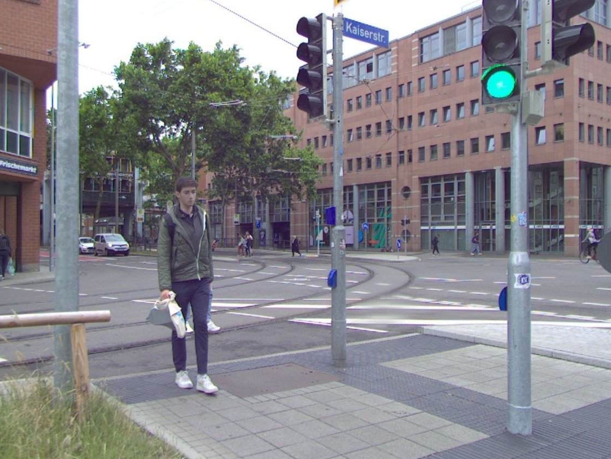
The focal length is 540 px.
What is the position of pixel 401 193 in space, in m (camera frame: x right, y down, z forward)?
(9.29, -3.42, 54.50)

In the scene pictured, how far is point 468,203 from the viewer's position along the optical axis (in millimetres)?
48380

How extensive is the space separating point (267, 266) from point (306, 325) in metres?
15.6

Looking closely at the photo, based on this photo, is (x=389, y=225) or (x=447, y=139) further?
(x=389, y=225)

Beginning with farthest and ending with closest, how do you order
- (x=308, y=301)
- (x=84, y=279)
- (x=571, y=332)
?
(x=84, y=279) > (x=308, y=301) > (x=571, y=332)

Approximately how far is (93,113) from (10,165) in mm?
34788

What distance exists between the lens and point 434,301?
1208cm

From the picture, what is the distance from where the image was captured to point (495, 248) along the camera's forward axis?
46.0m

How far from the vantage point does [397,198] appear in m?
54.4

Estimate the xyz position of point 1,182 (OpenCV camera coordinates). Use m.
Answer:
(-12.34, -1.81, 20.70)

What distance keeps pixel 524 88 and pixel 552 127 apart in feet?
159

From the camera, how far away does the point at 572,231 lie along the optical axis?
4193 centimetres

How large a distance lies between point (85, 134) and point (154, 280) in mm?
52434

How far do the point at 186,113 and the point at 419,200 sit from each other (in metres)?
24.5

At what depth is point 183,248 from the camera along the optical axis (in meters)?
4.92

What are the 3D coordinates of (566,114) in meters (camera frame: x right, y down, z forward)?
(18.96, -8.08, 41.97)

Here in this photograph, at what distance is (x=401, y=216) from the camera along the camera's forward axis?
49424 millimetres

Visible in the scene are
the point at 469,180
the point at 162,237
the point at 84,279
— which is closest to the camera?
the point at 162,237

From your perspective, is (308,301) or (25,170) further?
(25,170)

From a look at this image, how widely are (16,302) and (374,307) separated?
294 inches

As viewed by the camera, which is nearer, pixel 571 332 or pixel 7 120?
pixel 571 332

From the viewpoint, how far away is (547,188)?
159 feet

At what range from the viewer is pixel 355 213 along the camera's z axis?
2327 inches
